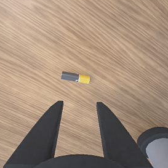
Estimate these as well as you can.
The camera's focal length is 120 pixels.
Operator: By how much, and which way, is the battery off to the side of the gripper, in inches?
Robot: Should be 0.3 inches left.
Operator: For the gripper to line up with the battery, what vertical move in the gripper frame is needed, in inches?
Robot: Estimate: 0.2 inches up.
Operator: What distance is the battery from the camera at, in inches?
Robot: It's 8.3 inches away.
